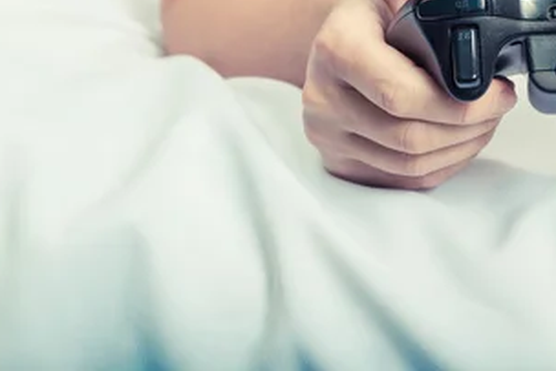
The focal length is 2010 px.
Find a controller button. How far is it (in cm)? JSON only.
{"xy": [452, 4], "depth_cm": 82.5}
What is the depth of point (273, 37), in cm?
108.5
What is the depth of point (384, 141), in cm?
91.1
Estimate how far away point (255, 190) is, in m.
0.913
